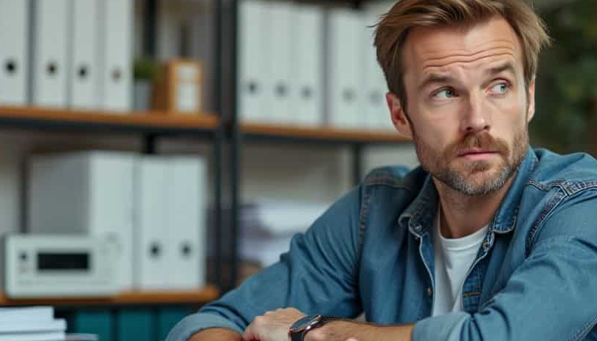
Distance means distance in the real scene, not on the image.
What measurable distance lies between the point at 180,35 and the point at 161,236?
70 centimetres

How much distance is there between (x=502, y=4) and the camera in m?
1.79

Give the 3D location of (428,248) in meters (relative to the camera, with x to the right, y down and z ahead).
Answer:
(0.19, 0.11, 1.77)

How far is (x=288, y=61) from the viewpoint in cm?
362

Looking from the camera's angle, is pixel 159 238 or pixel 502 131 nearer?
pixel 502 131

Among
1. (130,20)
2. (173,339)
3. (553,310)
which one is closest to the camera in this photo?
(553,310)

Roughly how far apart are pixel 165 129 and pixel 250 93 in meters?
0.28

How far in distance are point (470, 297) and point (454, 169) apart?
0.61 ft

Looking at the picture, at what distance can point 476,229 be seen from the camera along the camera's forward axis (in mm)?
1803

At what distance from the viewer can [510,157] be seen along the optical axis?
1709 millimetres

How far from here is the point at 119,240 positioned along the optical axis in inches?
131

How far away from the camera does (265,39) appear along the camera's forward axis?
3.58 meters

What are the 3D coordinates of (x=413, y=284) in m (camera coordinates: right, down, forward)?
(0.17, 0.17, 1.78)

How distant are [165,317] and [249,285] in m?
1.58

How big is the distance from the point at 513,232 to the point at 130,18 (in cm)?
192

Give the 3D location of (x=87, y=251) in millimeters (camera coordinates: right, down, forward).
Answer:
(-548, 211, 3216)

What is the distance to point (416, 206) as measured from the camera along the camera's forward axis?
1.83 m

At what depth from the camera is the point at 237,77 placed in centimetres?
350

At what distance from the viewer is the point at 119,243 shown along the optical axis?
131 inches

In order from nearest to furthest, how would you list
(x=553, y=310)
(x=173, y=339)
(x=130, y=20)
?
(x=553, y=310) → (x=173, y=339) → (x=130, y=20)

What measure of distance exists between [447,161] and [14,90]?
5.69 ft

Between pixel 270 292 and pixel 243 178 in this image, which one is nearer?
pixel 270 292

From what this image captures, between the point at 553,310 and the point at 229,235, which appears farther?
the point at 229,235
